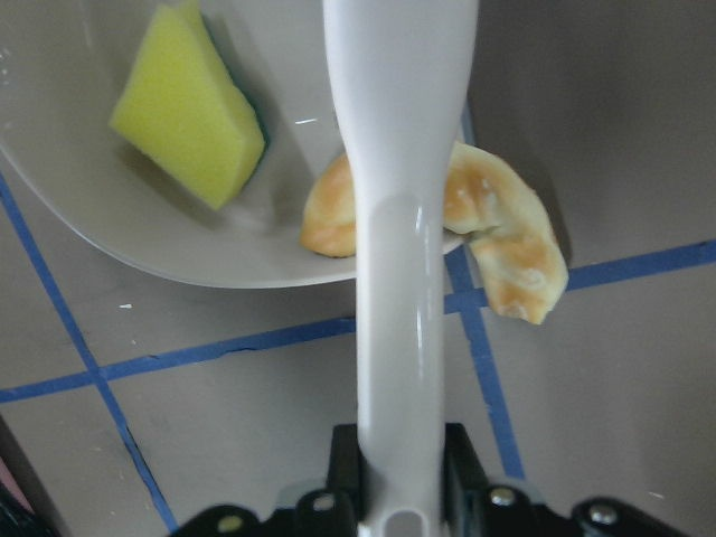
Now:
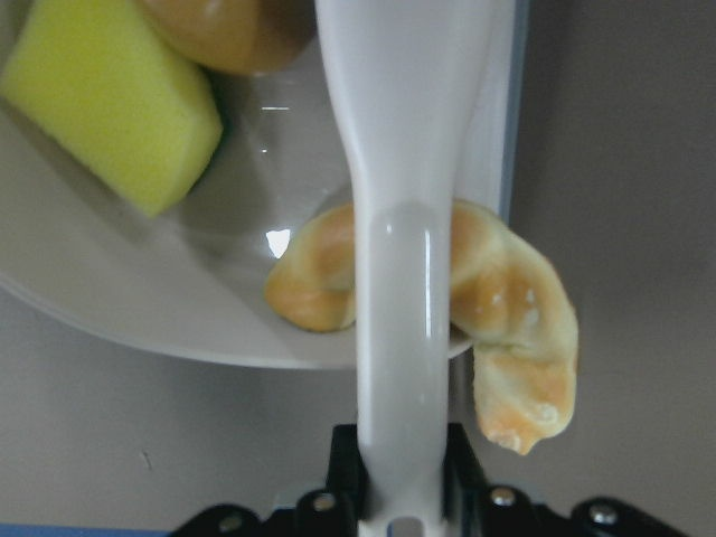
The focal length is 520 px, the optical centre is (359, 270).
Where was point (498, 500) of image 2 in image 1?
on the gripper
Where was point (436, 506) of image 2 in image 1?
moved
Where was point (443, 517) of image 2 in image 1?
moved
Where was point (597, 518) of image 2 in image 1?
on the gripper
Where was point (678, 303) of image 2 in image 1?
out of view
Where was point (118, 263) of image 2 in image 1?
hidden
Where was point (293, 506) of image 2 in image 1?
on the gripper
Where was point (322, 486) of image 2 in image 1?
on the gripper
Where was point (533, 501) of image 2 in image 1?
on the gripper
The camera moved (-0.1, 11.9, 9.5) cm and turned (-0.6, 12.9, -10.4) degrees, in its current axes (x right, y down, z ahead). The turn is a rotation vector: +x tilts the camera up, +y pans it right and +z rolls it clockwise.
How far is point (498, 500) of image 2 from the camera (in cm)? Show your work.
In image 1: it moves with the camera, so can't triangulate
Depth ≈ 11.2 cm
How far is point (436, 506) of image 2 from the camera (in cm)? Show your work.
In image 1: it moved, so can't triangulate
Depth ≈ 13.5 cm
